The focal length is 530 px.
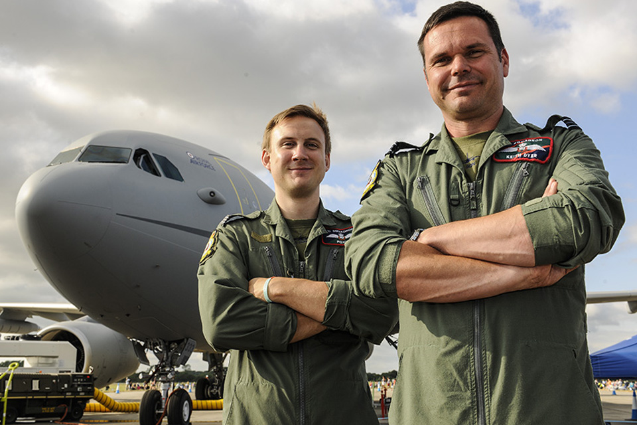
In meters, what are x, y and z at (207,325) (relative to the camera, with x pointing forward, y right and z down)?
(2.29, -0.48, 0.48)

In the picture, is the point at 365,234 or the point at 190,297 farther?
the point at 190,297

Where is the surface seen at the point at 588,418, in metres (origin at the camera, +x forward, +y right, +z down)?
(1.51, 0.77, 0.58)

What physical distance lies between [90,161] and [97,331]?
6600 mm

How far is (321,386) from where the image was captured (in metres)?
2.21

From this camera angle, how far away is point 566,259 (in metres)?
1.61

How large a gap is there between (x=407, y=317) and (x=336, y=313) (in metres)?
0.44

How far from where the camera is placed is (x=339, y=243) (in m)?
2.50

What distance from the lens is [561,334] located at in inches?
62.9

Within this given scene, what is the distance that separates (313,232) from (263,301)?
16.8 inches

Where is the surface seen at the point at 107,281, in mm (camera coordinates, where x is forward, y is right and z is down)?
(6656, -2640, 866)

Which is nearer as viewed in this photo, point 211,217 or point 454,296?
point 454,296

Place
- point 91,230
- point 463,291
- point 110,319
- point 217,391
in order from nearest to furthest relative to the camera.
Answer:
point 463,291 < point 91,230 < point 110,319 < point 217,391

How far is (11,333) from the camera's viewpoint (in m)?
17.0

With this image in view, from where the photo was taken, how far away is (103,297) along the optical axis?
6.87m

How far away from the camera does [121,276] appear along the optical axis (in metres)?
6.66

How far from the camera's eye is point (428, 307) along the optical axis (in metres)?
1.73

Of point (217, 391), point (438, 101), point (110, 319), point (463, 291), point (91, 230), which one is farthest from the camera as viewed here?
point (217, 391)

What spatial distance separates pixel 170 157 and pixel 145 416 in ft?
11.8

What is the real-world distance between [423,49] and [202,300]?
1405mm

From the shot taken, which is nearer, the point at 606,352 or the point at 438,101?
the point at 438,101

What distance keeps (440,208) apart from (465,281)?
1.06ft

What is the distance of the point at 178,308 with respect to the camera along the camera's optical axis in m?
7.28
